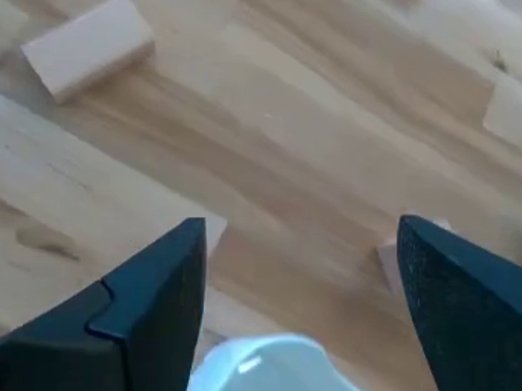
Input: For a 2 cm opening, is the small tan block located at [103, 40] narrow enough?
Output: no
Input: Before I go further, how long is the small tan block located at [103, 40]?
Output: 6.1 cm
